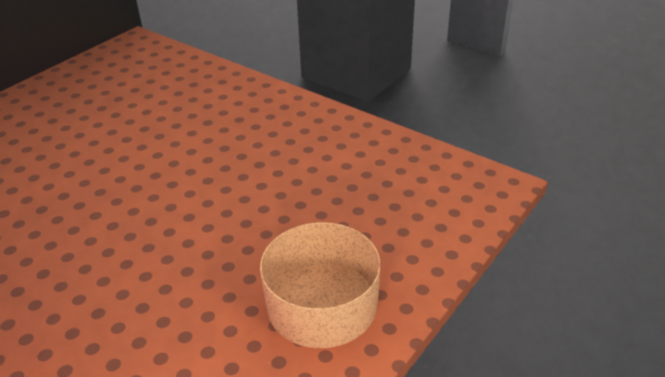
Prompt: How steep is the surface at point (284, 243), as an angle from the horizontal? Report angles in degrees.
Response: 89

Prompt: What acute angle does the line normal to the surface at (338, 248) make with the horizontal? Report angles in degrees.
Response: 2

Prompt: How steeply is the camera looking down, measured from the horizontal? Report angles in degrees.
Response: 39

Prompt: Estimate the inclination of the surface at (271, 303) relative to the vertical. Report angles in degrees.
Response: 2

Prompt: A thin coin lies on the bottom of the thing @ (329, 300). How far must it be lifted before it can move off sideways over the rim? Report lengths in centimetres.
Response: 8.1

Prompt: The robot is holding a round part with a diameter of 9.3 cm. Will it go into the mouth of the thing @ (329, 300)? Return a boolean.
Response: true

